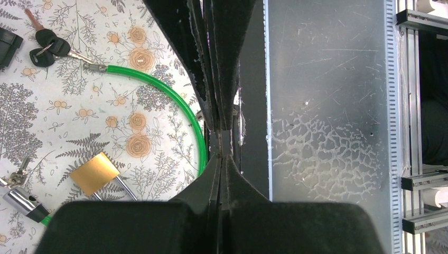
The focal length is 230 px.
> Fingertips to the black-headed key at <42, 60>: how far?
13.8 in
